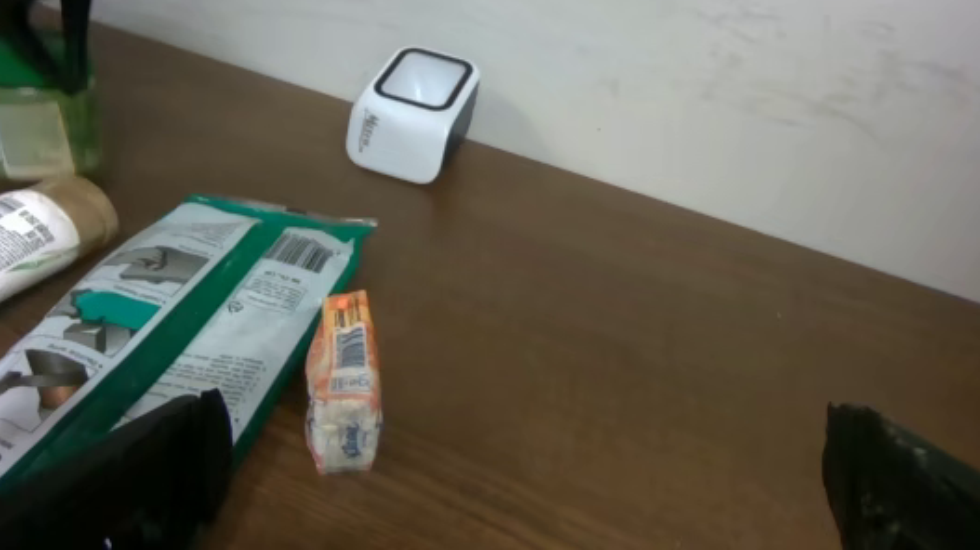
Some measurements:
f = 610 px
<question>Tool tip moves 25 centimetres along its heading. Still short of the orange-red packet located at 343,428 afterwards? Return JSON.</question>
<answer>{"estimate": false}</answer>
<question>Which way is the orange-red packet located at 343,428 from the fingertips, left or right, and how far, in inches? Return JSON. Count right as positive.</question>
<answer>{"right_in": -2.9}</answer>
